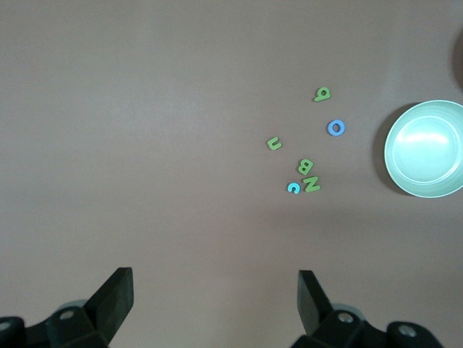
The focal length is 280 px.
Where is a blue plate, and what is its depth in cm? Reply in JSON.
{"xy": [423, 148], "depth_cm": 58.9}
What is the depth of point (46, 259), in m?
0.658
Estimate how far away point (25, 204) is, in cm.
64.2
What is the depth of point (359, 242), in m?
0.624
